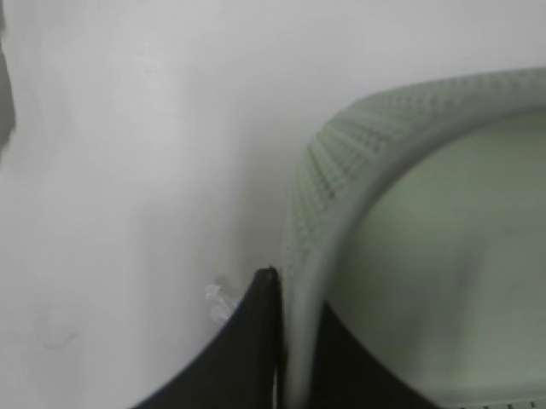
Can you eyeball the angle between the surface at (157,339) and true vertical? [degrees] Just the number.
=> 90
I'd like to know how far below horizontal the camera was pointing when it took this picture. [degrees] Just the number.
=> 75
